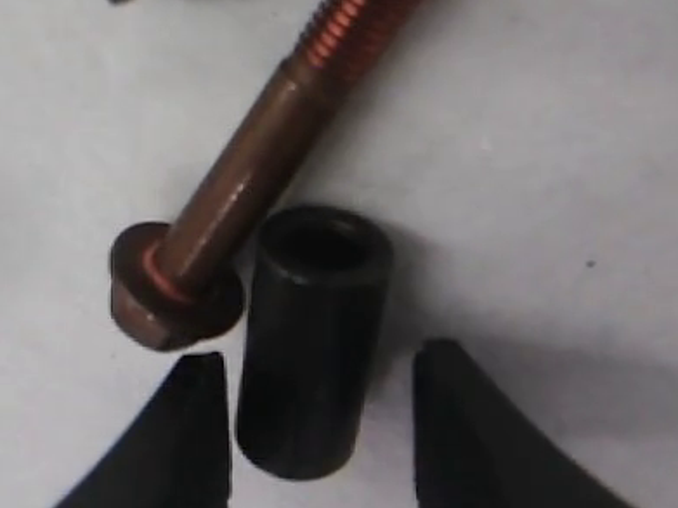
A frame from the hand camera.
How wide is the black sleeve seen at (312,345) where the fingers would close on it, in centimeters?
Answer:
1.6 centimeters
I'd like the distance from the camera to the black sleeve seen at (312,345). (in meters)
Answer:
0.103 meters
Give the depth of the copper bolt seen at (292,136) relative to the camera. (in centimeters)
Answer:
10.1 centimeters
